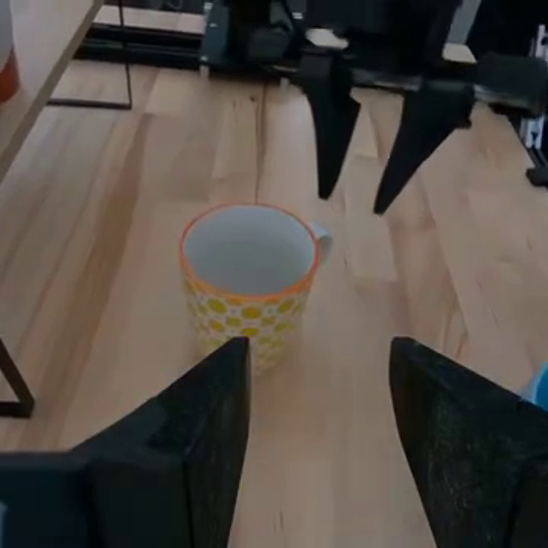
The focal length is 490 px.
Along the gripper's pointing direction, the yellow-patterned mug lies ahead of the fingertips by 22.6 centimetres.
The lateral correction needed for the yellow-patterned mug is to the left.
